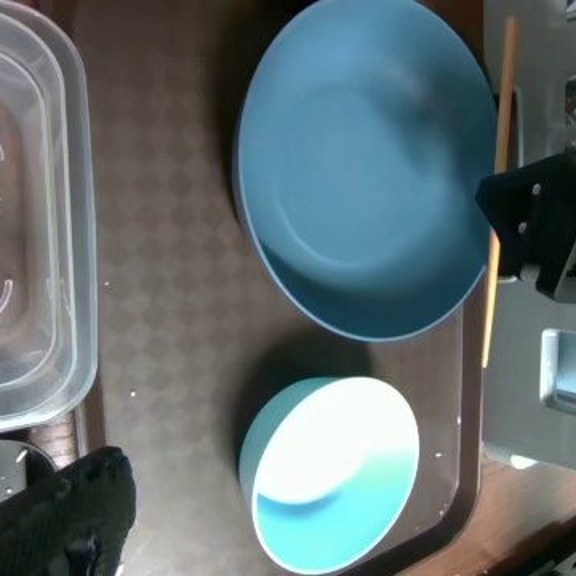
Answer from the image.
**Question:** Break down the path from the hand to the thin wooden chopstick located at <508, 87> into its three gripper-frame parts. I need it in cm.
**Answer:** 9.6 right, 4.1 up, 29.8 forward

